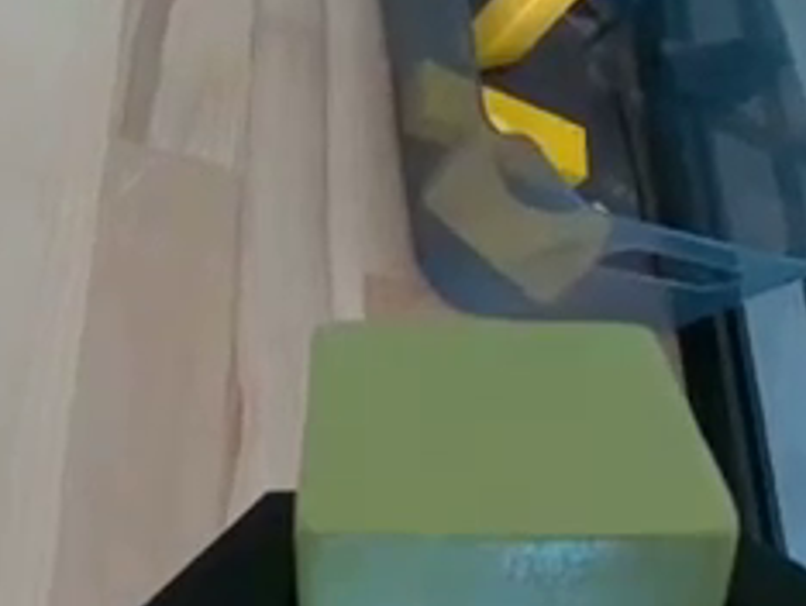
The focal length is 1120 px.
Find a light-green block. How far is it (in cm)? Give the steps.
Position in the image: (504, 556)
Edge pixels: (297, 576), (728, 576)
Size in the image = 728 − 297 = 431 px
Physical size ≈ 3.1 cm
Distance from the camera = focal length × physical size ÷ size in the image = 1120 × 3.1 ÷ 431 = 8.1 cm
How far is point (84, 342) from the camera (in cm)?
32.8
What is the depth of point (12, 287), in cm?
32.4
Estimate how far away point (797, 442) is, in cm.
179.3
